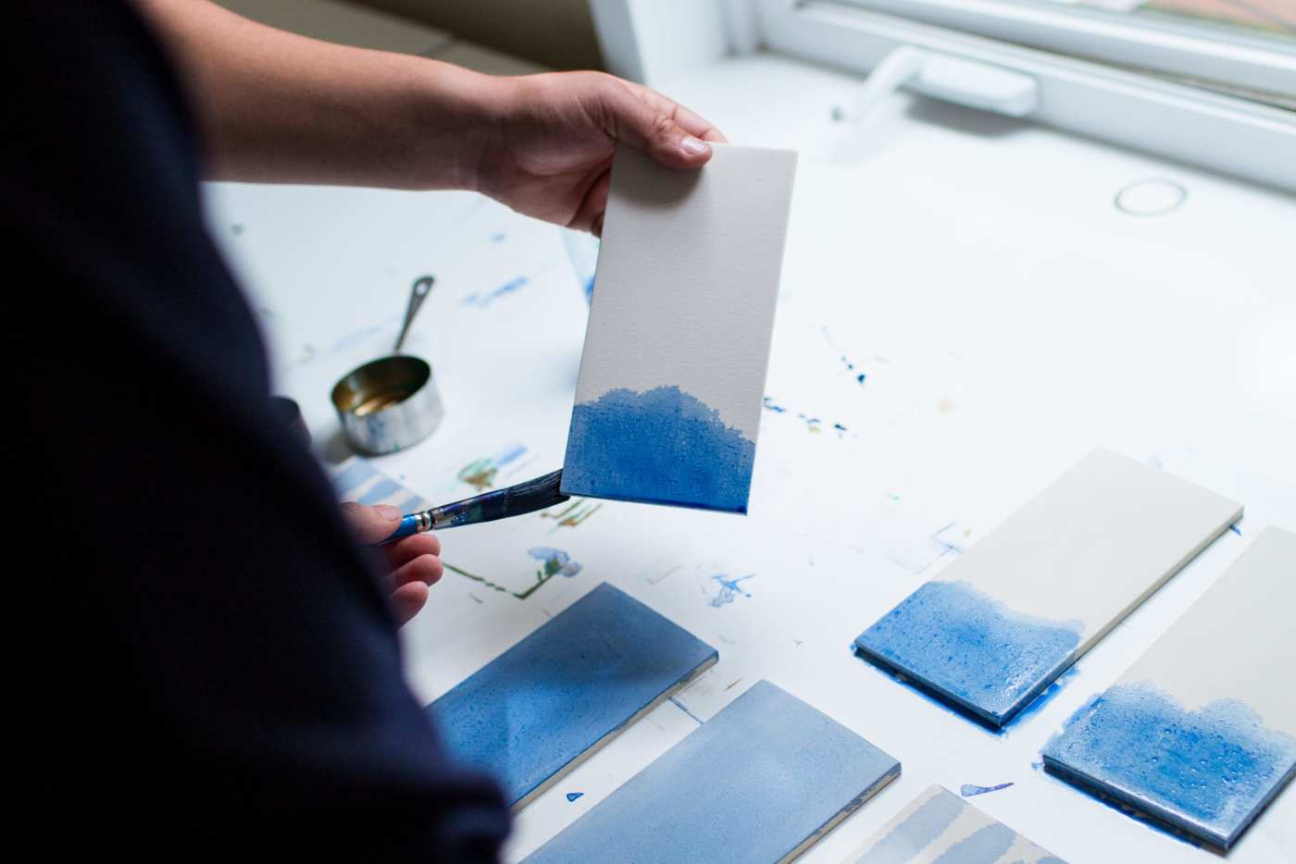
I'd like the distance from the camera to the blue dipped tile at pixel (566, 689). Roughly 935 millimeters.
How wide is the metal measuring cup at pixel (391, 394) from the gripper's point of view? Roughly 67 millimeters.
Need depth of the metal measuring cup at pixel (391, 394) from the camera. Roughly 1187 millimeters.
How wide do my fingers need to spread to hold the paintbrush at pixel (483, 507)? Roughly 13 millimeters.
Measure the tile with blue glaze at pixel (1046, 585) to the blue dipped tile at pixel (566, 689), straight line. Roughly 249 millimeters.
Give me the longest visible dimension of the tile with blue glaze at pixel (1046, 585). Roughly 176 millimeters.
